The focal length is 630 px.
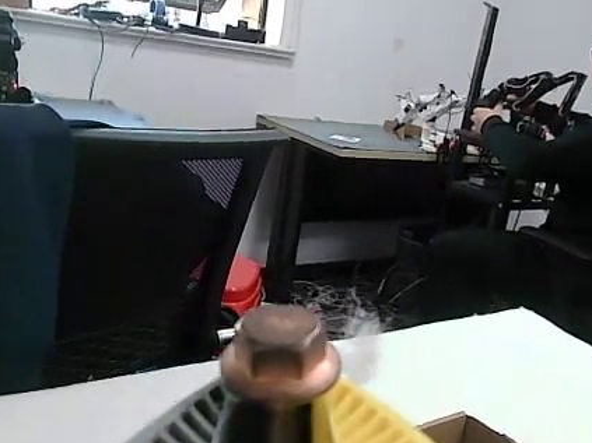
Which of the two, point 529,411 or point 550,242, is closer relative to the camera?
point 529,411

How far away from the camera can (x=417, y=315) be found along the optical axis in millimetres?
2359

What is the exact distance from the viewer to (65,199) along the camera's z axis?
554mm

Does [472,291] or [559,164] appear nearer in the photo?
[559,164]

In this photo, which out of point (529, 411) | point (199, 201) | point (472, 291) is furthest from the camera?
point (472, 291)

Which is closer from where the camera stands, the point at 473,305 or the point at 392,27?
the point at 473,305

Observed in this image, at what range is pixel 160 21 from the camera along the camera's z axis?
2411mm

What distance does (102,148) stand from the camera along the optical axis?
1.859 feet

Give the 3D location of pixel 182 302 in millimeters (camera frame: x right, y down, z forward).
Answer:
(-148, 106, 823)

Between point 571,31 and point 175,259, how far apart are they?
273.5 cm

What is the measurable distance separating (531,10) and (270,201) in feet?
5.26

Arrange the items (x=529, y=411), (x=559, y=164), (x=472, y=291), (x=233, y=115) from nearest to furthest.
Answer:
1. (x=529, y=411)
2. (x=559, y=164)
3. (x=472, y=291)
4. (x=233, y=115)

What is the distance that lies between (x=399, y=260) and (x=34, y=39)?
158.0cm

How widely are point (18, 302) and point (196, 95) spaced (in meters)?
2.01

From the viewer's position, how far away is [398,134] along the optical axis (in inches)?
105.36

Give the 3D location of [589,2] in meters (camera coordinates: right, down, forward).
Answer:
(1.312, -0.979, 2.839)

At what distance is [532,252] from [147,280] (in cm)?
148.6

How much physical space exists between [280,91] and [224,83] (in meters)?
0.25

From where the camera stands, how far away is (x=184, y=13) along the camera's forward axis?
2.47 meters

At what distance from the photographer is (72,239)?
0.61 meters

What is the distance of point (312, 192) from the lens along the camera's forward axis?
2597 millimetres

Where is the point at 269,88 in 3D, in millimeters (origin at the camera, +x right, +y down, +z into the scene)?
(-107, -538, 2588)

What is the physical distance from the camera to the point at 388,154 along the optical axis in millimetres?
2293
